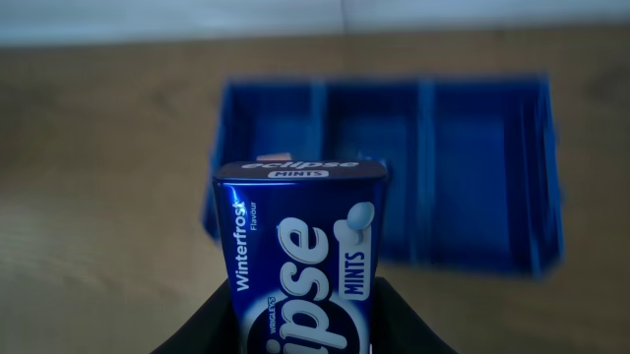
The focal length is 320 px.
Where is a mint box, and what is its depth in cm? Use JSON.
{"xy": [300, 247], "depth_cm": 6.8}
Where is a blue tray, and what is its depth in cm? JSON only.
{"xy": [472, 177], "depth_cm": 34.0}
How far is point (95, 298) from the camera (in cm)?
37.4
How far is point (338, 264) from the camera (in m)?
0.068
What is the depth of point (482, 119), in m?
0.346
